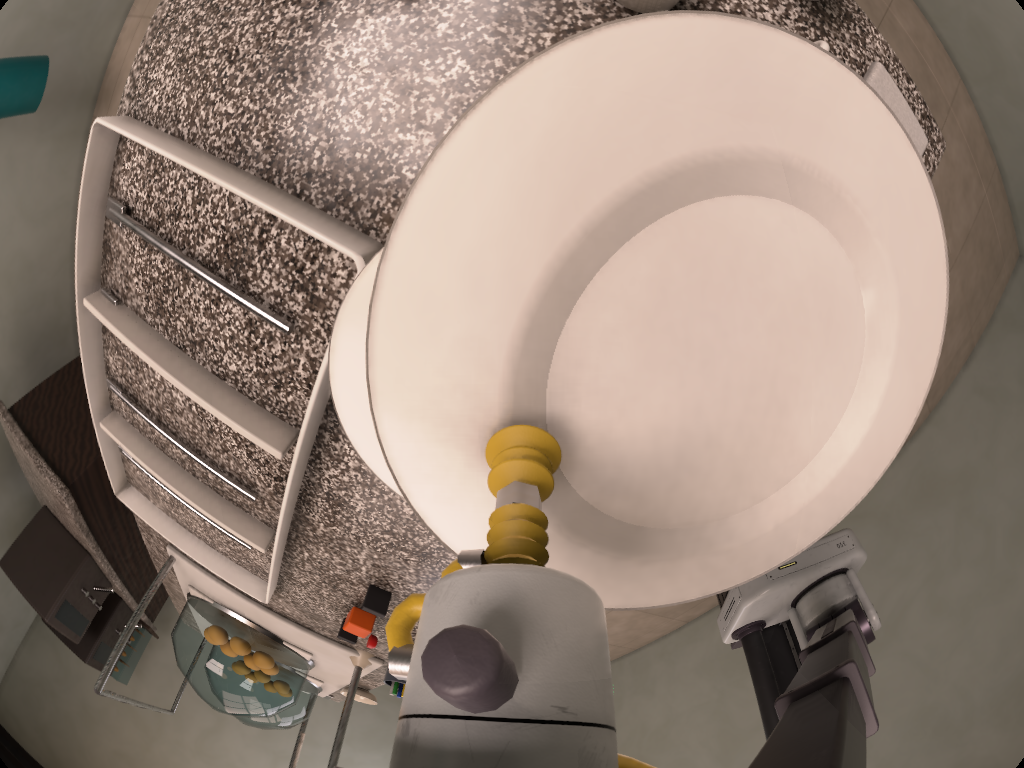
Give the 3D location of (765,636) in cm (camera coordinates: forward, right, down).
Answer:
(64.8, 62.4, 62.1)

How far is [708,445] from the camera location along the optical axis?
140 mm

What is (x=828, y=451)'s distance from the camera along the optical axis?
14.1 cm

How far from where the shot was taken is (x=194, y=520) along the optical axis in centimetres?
67.9

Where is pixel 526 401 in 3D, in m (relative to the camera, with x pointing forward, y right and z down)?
(0.124, 0.005, 0.006)

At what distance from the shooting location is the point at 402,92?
0.287 meters

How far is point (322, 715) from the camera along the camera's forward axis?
2.411m

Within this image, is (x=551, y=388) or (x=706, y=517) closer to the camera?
(x=551, y=388)

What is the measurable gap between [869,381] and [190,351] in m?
0.735

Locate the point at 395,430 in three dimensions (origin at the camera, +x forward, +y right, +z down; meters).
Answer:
(0.121, -0.038, 0.015)

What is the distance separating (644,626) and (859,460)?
3.085 meters

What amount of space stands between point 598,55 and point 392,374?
0.106 meters

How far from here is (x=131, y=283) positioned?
0.386 meters

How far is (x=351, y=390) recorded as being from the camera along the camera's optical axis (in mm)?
252

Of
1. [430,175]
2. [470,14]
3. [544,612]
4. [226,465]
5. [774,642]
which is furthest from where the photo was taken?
[774,642]

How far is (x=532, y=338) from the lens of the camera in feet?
0.367

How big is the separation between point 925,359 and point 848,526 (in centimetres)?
271.6

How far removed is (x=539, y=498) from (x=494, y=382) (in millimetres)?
37

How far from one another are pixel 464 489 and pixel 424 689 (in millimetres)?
89

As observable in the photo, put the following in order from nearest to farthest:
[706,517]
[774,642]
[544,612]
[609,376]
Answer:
[544,612] → [609,376] → [706,517] → [774,642]

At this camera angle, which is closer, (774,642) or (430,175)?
(430,175)

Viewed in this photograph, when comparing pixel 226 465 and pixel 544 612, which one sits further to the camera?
pixel 226 465

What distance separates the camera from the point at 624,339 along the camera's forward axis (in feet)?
0.389
